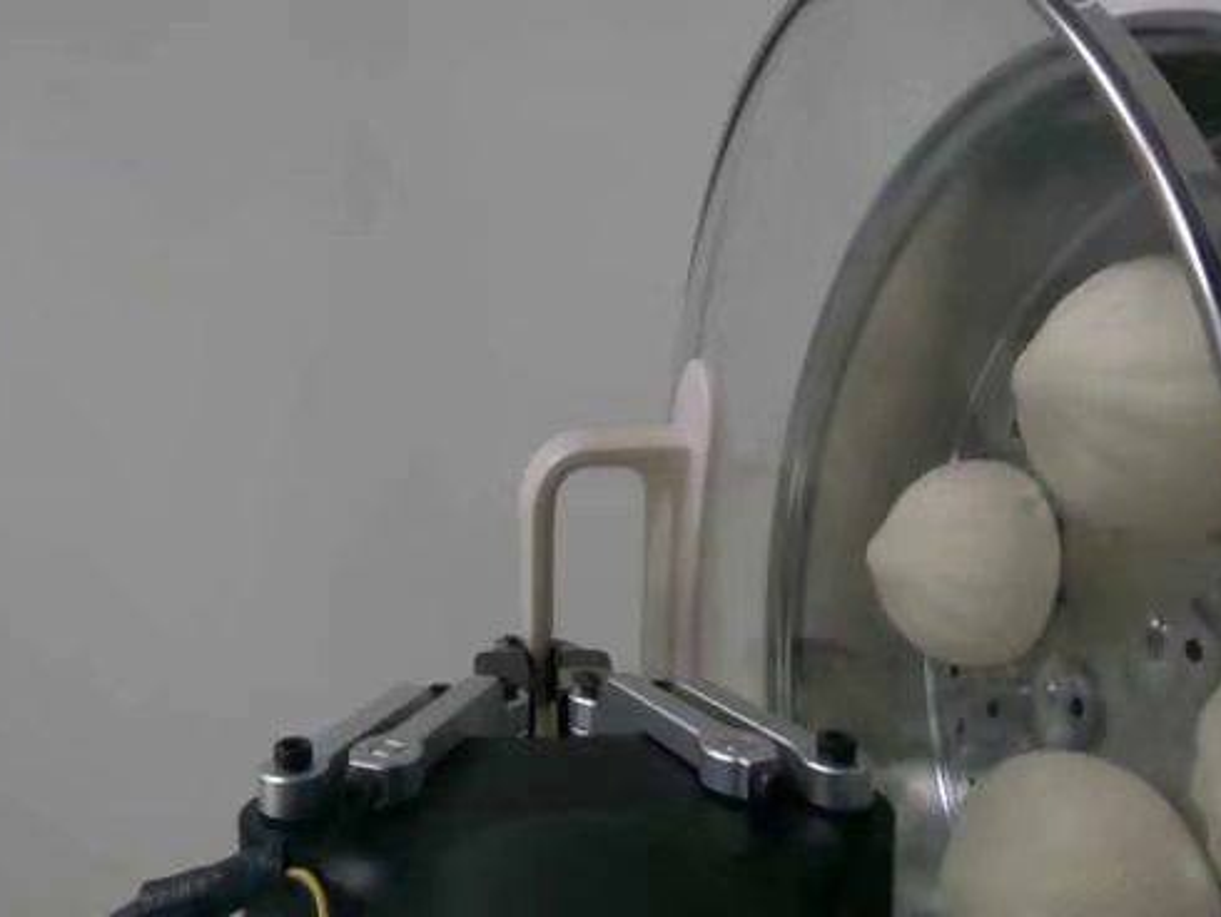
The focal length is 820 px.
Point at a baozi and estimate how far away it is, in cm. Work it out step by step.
Pixel: (965, 561)
Opposite edges: (963, 462), (963, 666)
Span in the image = 666 - 462 = 204 px
True span ~ 7.5 cm
Depth = focal length * true span / span in the image = 820 * 7.5 / 204 = 30.1 cm
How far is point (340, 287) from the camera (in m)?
0.56
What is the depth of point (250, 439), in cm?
57.4
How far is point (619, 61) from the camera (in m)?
0.55
